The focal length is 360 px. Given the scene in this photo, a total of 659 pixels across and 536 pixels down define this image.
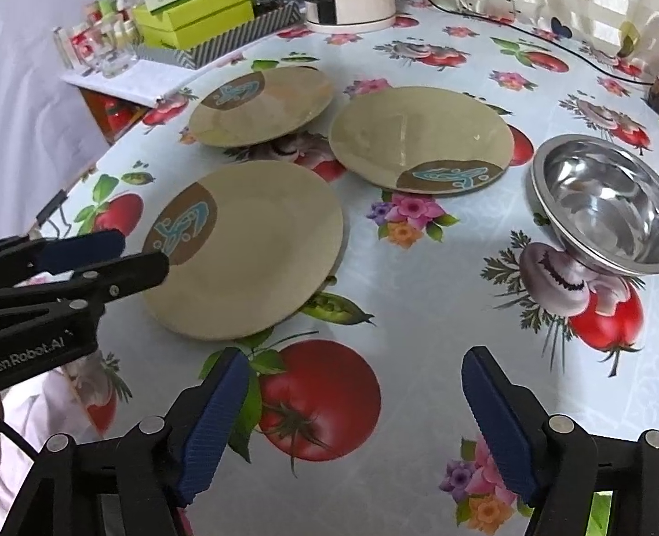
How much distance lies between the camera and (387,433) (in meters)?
0.165

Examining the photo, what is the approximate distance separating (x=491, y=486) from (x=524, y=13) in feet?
2.168

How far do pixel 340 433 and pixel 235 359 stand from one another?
9.4 centimetres

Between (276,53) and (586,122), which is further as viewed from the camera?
(276,53)

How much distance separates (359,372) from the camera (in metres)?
0.185

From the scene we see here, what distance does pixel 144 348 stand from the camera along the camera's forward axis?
209mm

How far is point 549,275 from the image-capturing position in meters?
0.197

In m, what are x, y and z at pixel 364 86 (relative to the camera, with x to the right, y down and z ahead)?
(0.035, -0.193, 0.344)

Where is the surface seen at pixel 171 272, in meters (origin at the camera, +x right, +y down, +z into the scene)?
(-0.111, 0.004, 0.233)

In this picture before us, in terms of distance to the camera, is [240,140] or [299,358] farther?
[240,140]

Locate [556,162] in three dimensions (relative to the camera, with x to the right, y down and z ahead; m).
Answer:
(0.163, -0.075, 0.211)

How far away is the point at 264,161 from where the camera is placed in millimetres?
271

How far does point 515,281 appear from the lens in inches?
7.82

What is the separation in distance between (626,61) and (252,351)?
0.676 meters

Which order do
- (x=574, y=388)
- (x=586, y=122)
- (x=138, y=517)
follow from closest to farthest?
1. (x=138, y=517)
2. (x=574, y=388)
3. (x=586, y=122)

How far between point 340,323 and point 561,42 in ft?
1.916

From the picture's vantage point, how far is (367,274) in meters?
0.217

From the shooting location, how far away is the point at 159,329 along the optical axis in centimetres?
21.6

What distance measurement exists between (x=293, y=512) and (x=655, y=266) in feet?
0.793

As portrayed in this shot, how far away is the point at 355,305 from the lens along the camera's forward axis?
0.679 feet

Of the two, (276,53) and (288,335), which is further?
(276,53)

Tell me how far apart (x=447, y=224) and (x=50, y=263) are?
24.9cm

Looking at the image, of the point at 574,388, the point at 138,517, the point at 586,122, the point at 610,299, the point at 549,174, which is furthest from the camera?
the point at 586,122
